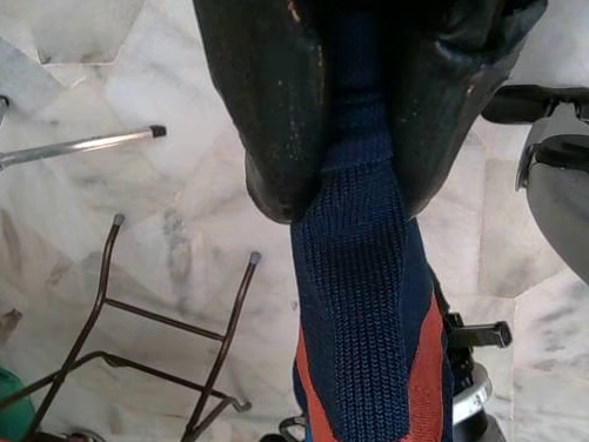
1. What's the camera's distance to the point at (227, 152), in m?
1.040 m.
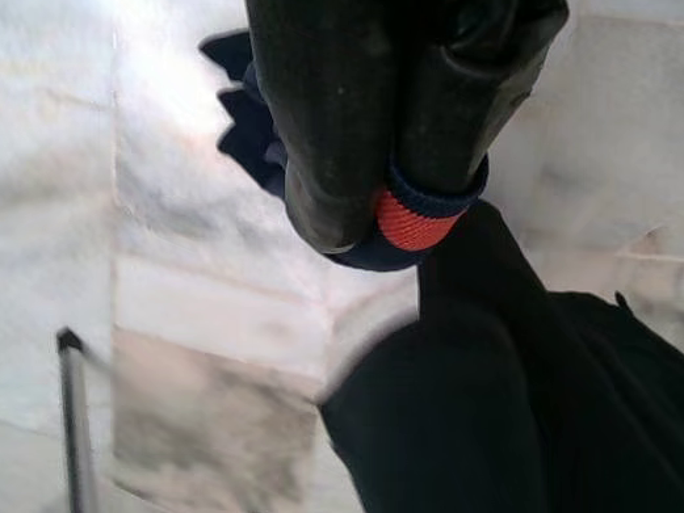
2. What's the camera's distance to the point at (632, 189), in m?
0.661 m.
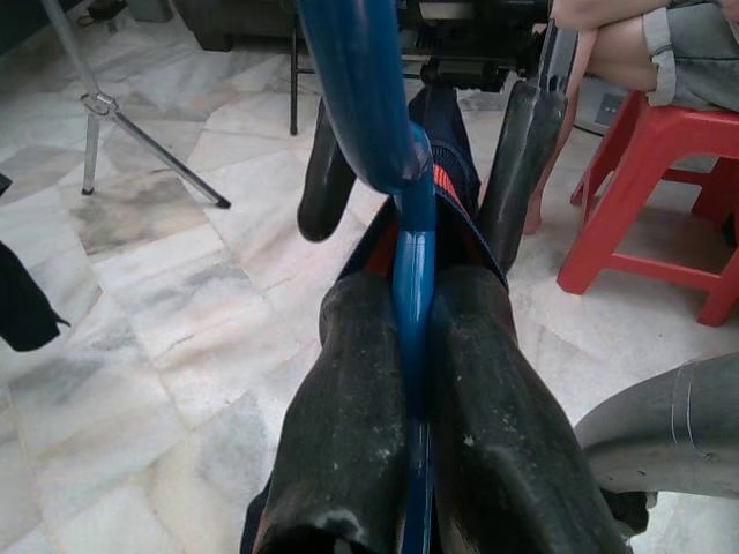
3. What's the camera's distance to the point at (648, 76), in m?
0.742 m.
